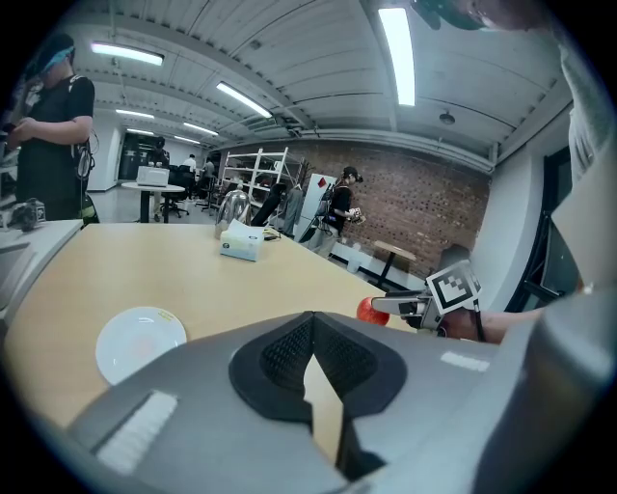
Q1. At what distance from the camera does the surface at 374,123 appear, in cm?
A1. 220.7 cm

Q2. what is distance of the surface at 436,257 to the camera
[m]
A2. 2.078 m

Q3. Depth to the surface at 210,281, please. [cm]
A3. 31.3 cm

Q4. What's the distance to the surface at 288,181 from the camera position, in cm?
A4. 347.7 cm

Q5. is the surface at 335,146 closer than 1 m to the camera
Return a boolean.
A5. False

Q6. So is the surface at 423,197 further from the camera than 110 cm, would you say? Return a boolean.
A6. True

